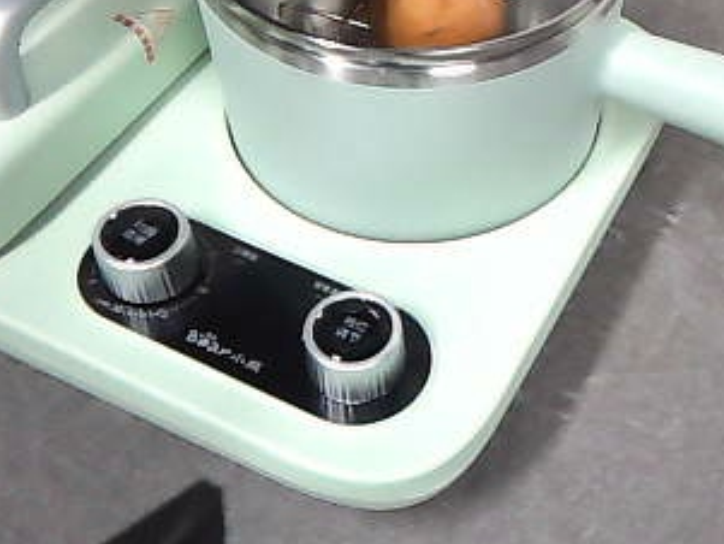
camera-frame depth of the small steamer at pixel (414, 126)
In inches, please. About 14.0 inches from the camera.
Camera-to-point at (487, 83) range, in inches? That's 13.5 inches.
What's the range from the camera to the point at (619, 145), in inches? Roughly 16.9 inches.
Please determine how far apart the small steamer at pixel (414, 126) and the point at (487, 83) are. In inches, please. approx 1.1 inches
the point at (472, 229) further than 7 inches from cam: Yes
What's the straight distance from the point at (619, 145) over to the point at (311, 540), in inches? Just about 7.6 inches.
